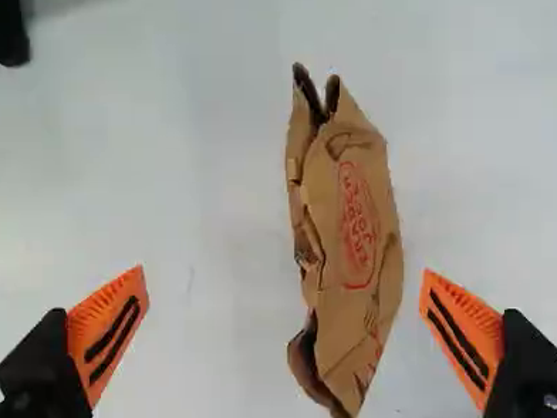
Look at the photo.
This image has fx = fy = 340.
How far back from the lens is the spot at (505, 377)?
Approximately 11.1 cm
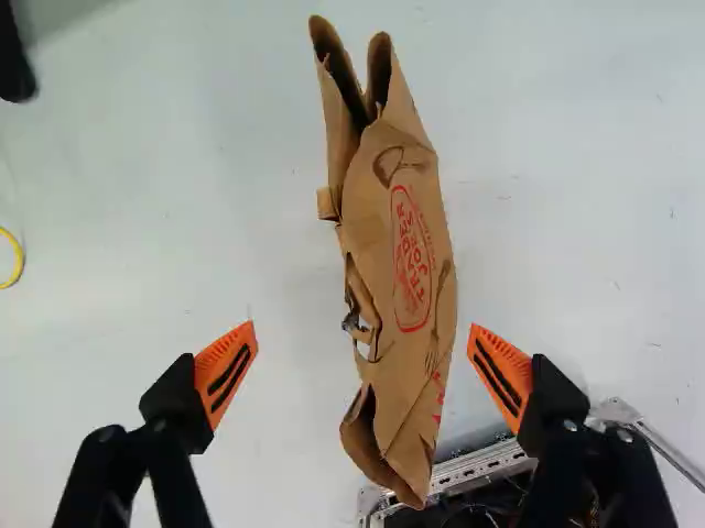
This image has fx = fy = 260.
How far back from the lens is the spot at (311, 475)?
Approximately 62.5 cm
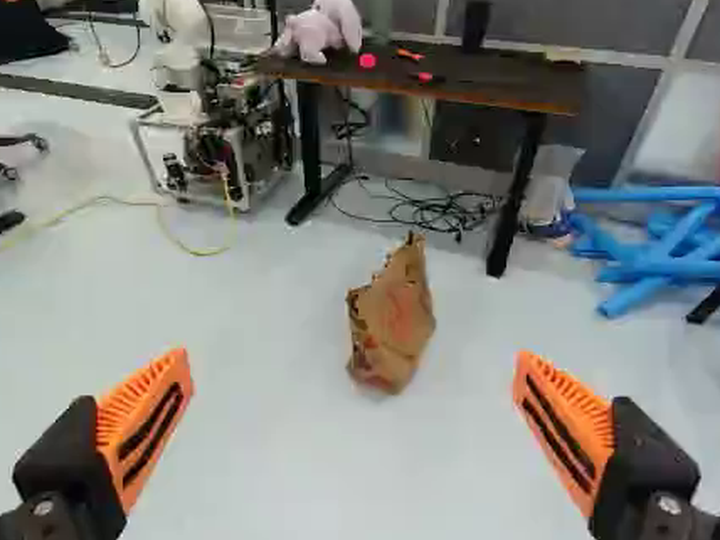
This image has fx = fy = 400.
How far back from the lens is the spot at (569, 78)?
Approximately 127.0 cm
